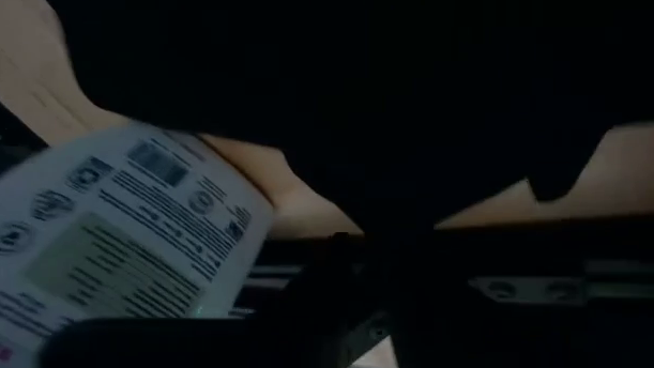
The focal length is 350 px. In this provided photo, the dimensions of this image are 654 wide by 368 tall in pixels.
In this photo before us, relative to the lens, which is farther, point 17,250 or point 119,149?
point 119,149

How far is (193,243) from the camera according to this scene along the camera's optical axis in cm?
15.4

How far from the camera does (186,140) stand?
17.0 centimetres

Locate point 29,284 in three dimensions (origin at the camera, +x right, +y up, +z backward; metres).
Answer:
(-0.102, -0.034, -0.119)

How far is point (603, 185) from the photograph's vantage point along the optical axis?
11.3cm

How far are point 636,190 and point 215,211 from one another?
16.3 cm

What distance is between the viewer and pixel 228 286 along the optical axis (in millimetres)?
160

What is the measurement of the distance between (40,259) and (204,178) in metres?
0.068

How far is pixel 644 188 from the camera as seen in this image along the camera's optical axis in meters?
0.109

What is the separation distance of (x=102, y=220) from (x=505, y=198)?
15.6 centimetres

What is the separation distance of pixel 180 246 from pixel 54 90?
0.421 ft

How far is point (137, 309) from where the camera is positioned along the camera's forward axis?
0.439 ft

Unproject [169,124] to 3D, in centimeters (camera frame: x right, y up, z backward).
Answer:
(-7.5, 2.8, -16.6)

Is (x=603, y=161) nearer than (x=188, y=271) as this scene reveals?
Yes

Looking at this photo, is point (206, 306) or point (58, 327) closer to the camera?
point (58, 327)

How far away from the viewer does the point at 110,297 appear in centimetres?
13.0

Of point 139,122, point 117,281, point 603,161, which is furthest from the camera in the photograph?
point 139,122

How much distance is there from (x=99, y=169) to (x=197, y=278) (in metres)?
0.062

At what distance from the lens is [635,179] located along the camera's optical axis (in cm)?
10.8

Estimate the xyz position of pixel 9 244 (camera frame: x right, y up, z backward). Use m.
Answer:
(-0.111, -0.021, -0.122)

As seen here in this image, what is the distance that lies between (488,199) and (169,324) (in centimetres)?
12.0

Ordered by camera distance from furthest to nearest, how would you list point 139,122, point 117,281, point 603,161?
point 139,122 → point 117,281 → point 603,161

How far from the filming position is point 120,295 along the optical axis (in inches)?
5.18
